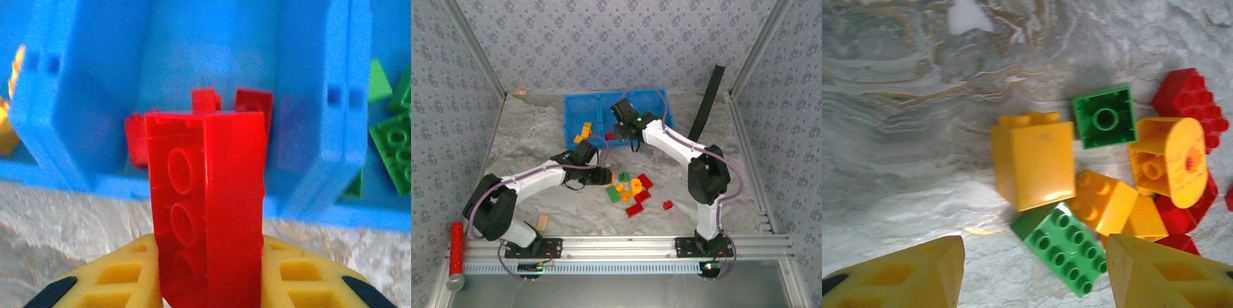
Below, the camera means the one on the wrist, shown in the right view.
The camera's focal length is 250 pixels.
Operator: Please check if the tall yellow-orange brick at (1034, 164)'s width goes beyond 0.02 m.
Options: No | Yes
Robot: Yes
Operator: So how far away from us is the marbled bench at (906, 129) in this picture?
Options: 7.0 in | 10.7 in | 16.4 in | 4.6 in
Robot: 4.6 in
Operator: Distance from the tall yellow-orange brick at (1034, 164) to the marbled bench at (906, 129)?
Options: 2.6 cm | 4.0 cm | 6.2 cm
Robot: 6.2 cm
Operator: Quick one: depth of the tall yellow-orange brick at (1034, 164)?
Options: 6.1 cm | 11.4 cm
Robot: 11.4 cm
